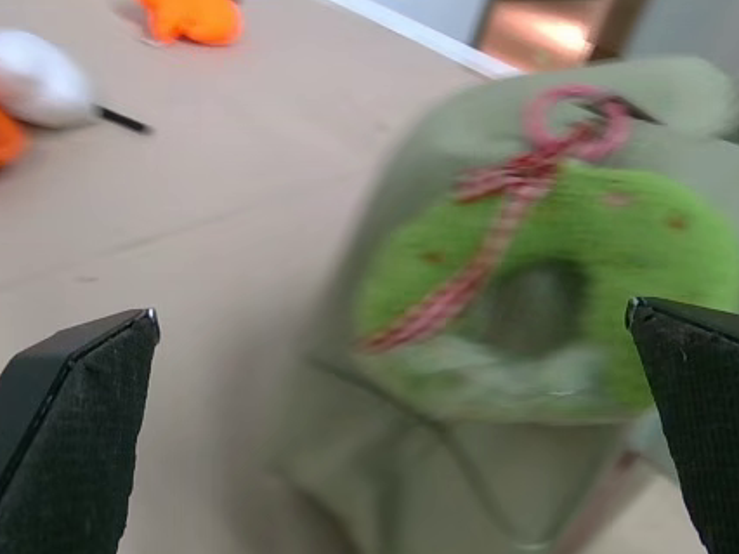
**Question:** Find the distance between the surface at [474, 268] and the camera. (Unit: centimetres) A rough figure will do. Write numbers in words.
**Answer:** fifteen centimetres

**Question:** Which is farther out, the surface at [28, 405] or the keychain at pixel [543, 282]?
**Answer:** the keychain at pixel [543, 282]

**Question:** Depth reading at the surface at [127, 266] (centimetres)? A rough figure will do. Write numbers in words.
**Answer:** thirty-two centimetres

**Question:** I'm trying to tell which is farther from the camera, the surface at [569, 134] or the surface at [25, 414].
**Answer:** the surface at [569, 134]

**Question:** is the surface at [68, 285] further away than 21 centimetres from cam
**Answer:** yes

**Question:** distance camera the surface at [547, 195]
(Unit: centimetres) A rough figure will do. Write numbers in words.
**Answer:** fourteen centimetres

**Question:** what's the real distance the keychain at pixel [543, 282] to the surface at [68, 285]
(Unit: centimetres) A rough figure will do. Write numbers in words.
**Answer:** twenty-three centimetres

